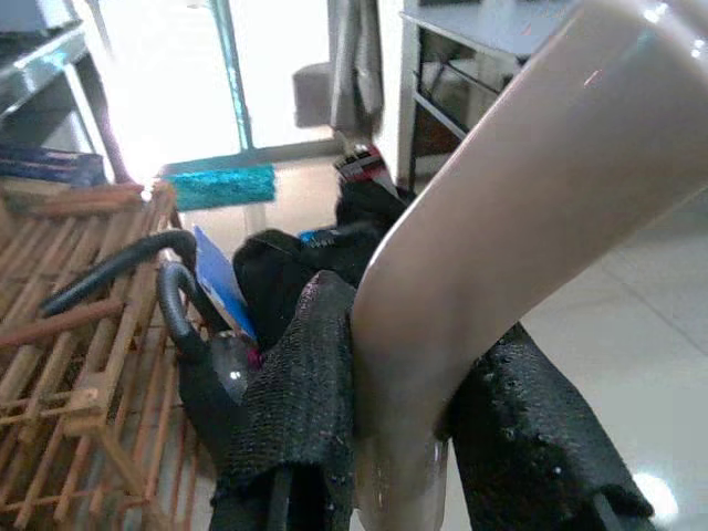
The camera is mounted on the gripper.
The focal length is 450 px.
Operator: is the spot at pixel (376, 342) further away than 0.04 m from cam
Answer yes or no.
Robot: yes
